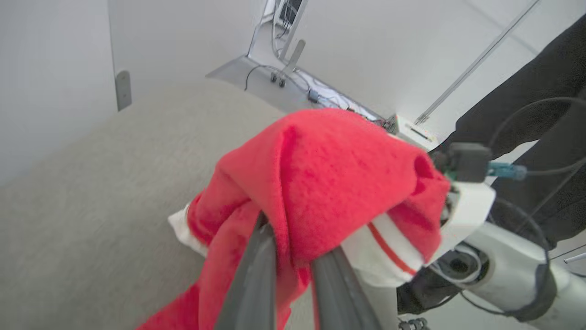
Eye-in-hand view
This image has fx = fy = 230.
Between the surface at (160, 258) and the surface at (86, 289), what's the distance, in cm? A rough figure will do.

About 6 cm.

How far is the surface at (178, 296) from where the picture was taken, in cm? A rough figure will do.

About 21 cm.

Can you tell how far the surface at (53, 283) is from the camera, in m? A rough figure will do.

About 0.18 m.

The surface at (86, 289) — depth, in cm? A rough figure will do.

About 19 cm.

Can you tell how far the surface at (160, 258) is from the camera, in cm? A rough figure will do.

About 23 cm.

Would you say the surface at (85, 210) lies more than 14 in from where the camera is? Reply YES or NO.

NO.

